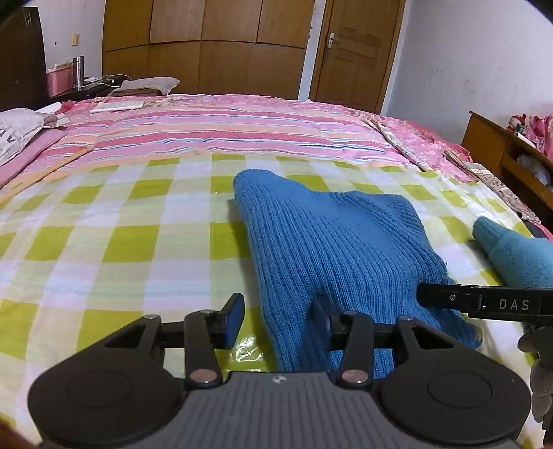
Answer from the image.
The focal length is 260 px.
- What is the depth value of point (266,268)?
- 17.9 cm
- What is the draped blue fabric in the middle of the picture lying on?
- It is lying on a bed with a checked sheet.
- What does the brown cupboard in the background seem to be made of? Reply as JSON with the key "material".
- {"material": "wood"}
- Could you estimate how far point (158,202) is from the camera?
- 28.7 cm
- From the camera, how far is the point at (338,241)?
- 18.7 cm
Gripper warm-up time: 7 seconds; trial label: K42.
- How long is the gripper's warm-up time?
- The gripper's warm-up time is 7 seconds.
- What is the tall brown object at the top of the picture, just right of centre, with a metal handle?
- A door
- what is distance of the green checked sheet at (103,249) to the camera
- 21.4 cm
